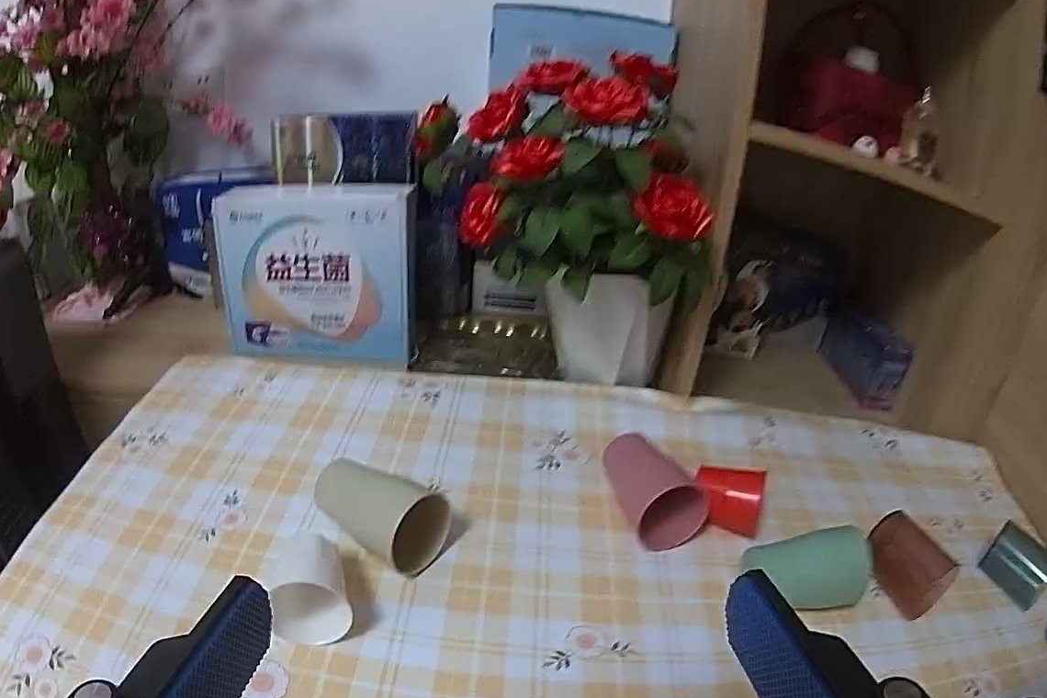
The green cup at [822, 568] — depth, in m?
0.392m from the camera.
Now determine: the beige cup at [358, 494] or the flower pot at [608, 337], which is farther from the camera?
The flower pot, by depth.
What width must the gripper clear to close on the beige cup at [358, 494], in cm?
It measures about 6.2cm.
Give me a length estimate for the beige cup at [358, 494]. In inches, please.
Maybe 4.6in.
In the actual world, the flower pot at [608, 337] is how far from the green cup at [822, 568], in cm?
35.9cm
